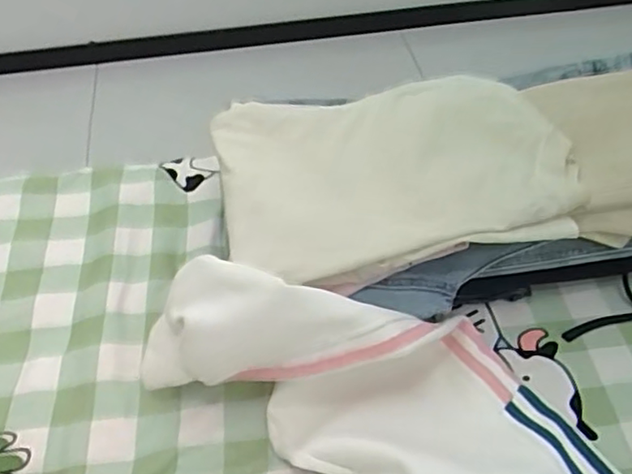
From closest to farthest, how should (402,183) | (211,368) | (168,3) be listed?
(211,368), (402,183), (168,3)

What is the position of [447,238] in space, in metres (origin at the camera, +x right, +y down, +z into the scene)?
(0.113, 0.001, 0.557)

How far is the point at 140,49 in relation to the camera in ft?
5.569

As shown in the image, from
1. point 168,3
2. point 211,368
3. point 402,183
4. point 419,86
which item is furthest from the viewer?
point 168,3

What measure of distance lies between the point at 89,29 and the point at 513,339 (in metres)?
1.401

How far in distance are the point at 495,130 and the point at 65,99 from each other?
4.766 feet

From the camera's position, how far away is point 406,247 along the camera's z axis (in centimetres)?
55.4

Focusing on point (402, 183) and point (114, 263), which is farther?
point (114, 263)

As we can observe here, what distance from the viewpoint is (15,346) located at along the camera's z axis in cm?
63.3

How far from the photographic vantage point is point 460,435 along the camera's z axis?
54.4 cm

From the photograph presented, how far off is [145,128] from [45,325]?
4.179 feet

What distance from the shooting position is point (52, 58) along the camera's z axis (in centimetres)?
168.5

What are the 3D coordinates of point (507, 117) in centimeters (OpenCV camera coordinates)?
(18.8, -11.7, 63.4)

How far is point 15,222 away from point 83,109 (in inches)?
44.51

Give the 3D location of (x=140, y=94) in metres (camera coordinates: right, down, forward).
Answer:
(-0.484, -0.393, 1.787)

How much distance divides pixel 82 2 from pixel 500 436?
1473mm

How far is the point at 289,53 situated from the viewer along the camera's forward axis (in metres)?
1.815

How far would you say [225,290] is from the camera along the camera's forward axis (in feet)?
1.734

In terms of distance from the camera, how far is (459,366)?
590 mm

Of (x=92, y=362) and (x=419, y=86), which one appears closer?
(x=92, y=362)

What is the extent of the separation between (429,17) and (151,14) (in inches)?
30.36

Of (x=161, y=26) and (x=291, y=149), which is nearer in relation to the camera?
(x=291, y=149)

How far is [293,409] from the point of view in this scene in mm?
590
